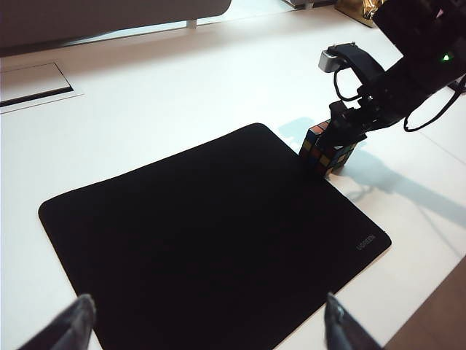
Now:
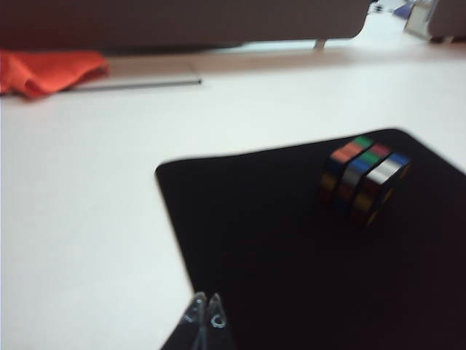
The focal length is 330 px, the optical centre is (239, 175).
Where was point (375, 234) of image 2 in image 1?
[233, 235]
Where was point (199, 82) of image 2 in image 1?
[71, 88]
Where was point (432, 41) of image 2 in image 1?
[296, 7]
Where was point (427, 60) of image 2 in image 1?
[291, 34]
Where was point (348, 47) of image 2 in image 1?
[220, 22]
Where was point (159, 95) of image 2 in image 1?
[28, 112]
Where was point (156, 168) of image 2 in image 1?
[39, 208]
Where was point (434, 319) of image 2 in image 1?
[268, 296]
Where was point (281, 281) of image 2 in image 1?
[160, 294]
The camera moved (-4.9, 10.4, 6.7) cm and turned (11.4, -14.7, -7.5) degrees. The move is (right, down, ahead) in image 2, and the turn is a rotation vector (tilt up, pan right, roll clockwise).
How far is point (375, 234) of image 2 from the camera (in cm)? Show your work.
Same point in image 1: (233, 235)
Lens distortion: small
With the camera's turn undone = (233, 235) rotated by (-11.4, 14.7, 7.5) degrees = (308, 314)
Parallax in y = 314 - 234 = 80 px
Pixels from centre = 314 - 175 = 139 px
Depth = (focal length × move down - pixels from centre × move ahead) / parallax = (330 × 10.4 - 139 × 6.7) / 80 = (3432 - 931.3) / 80 = 2500.7 / 80 = 31.3 cm
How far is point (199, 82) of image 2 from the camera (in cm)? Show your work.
Same point in image 1: (71, 88)
Lens distortion: small
With the camera's turn undone = (71, 88) rotated by (-11.4, 14.7, 7.5) degrees = (178, 147)
Parallax in y = 147 - 82 = 65 px
Pixels from centre = 147 - 175 = -28 px
Depth = (focal length × move down - pixels from centre × move ahead) / parallax = (330 × 10.4 - (-28) × 6.7) / 65 = (3432 - (-187.6)) / 65 = 3619.6 / 65 = 55.7 cm
